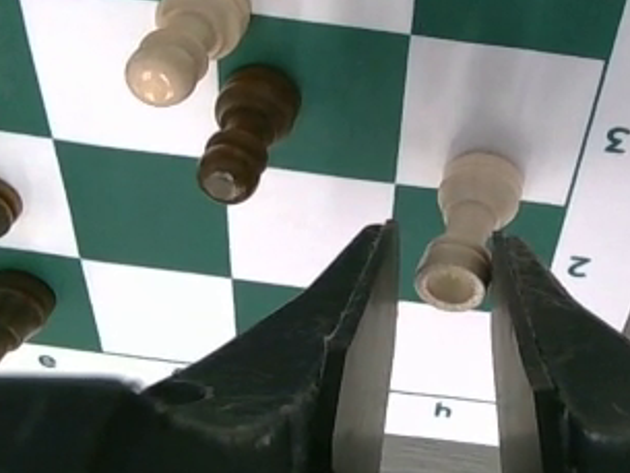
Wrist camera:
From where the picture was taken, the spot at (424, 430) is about 24 centimetres away.
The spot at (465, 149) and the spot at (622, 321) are 6 centimetres apart.
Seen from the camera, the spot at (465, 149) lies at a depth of 16 centimetres.
